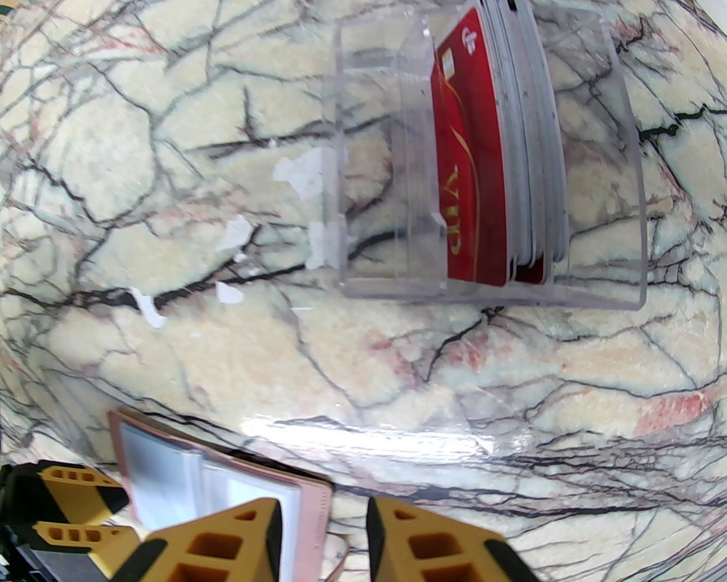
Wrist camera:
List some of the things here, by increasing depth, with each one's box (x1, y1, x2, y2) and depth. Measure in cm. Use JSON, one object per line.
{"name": "red card", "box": [432, 8, 510, 286], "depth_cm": 10.5}
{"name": "clear plastic box", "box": [324, 0, 647, 309], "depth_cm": 13.5}

